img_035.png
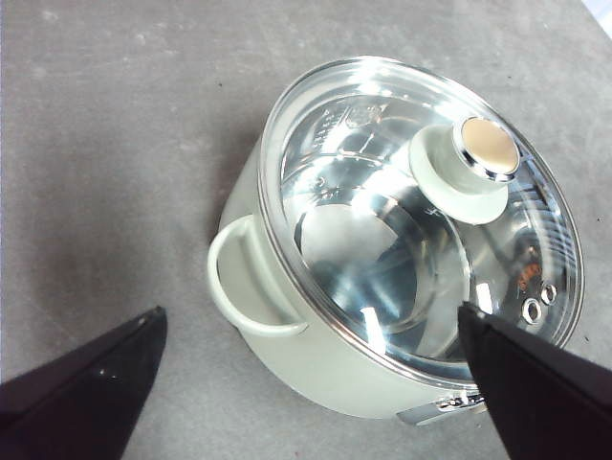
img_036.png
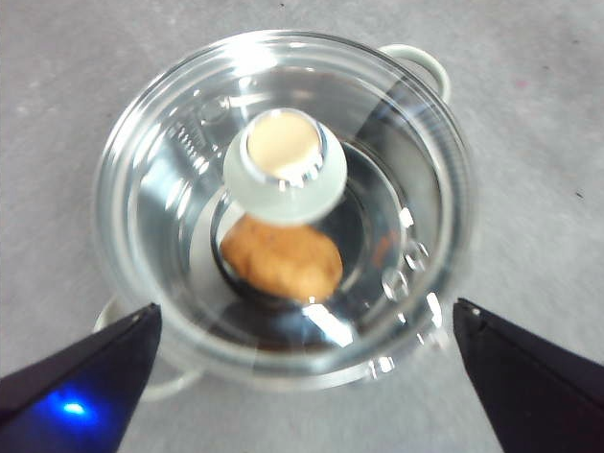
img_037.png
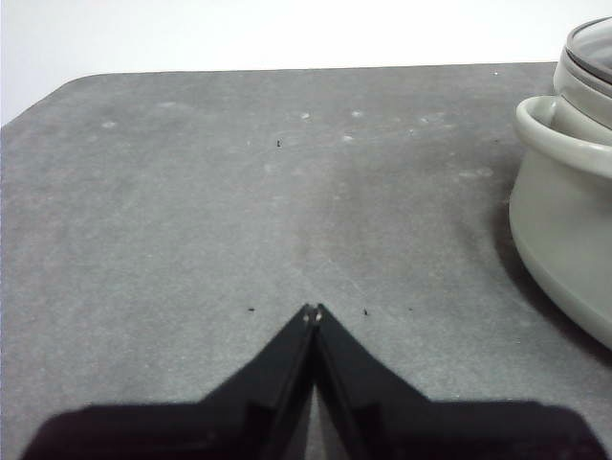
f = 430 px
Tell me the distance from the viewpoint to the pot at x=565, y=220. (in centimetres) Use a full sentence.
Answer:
Judging by eye, the pot at x=565, y=220 is 22.8 cm from the camera.
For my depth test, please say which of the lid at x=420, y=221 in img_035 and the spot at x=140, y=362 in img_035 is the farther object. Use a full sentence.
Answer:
Between the lid at x=420, y=221 in img_035 and the spot at x=140, y=362 in img_035, the object deeper in the scene is the lid at x=420, y=221 in img_035.
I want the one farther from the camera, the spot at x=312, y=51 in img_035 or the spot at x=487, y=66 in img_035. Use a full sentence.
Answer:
Out of the spot at x=312, y=51 in img_035 and the spot at x=487, y=66 in img_035, the one further from the camera is the spot at x=487, y=66 in img_035.
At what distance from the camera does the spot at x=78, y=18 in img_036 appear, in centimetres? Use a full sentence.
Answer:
Looking through the camera, the spot at x=78, y=18 in img_036 is about 50.4 cm away.
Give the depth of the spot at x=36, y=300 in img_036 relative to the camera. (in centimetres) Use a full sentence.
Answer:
The spot at x=36, y=300 in img_036 has a depth from the camera of 40.3 cm.
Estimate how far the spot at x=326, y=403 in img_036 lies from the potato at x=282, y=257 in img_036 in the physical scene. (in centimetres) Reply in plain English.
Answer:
Straight-line distance, the potato at x=282, y=257 in img_036 to the spot at x=326, y=403 in img_036: 14.8 cm.
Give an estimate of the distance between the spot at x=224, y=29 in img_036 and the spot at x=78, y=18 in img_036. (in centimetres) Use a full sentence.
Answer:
The Euclidean distance from the spot at x=224, y=29 in img_036 to the spot at x=78, y=18 in img_036 measures 16.9 cm.
